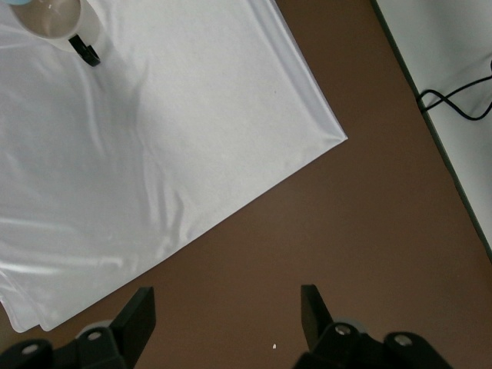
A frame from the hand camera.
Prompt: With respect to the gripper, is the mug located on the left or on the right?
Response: My answer: left.

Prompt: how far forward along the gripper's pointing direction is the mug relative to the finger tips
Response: Around 274 millimeters forward.

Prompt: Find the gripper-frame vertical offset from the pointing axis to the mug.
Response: Nudge it 239 millimeters up.

